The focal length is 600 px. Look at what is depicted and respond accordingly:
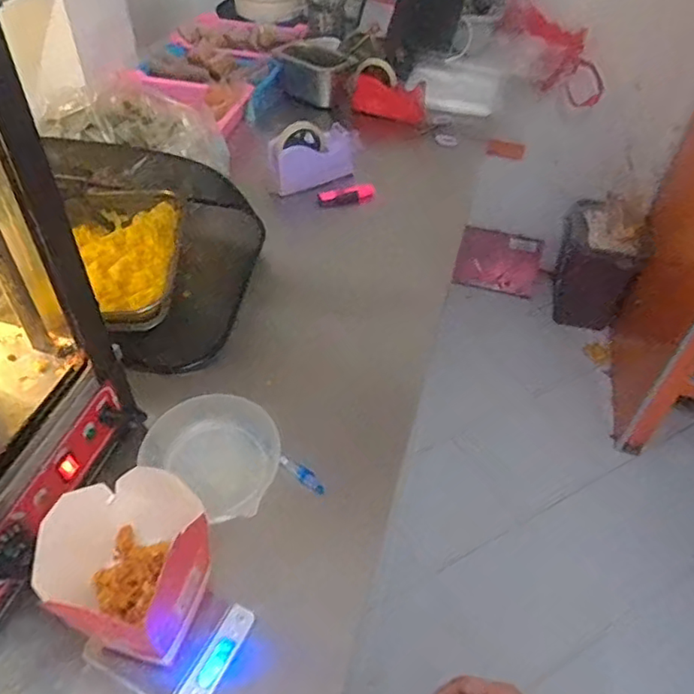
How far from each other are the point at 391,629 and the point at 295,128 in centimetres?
77.5

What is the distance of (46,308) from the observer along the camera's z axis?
1.858ft

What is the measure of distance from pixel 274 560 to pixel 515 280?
886 millimetres

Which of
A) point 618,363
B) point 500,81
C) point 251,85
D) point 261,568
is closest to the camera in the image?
point 261,568

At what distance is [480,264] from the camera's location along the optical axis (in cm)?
144.8

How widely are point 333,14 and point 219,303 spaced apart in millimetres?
732

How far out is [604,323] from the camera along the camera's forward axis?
1.412 m

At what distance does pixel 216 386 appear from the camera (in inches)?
31.08

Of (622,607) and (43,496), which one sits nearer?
(43,496)

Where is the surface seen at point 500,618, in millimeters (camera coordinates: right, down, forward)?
(234, 413, 909)

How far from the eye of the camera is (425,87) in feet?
3.474

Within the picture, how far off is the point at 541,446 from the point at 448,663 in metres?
0.488

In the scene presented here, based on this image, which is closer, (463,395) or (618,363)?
(463,395)

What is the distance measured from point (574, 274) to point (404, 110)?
544 mm

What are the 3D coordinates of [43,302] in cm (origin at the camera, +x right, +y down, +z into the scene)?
(-28.6, -4.2, 56.3)

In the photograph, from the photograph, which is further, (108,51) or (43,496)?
(108,51)

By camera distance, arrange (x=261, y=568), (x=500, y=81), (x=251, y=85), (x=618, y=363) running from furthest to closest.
1. (x=618, y=363)
2. (x=500, y=81)
3. (x=251, y=85)
4. (x=261, y=568)

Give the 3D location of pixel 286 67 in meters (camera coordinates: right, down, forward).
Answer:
(-0.106, -0.487, 1.042)

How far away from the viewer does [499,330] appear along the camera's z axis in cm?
122.5

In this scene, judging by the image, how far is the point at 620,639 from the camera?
880mm

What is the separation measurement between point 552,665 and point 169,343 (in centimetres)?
72.4

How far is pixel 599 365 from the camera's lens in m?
1.342

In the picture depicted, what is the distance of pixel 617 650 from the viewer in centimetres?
87.6
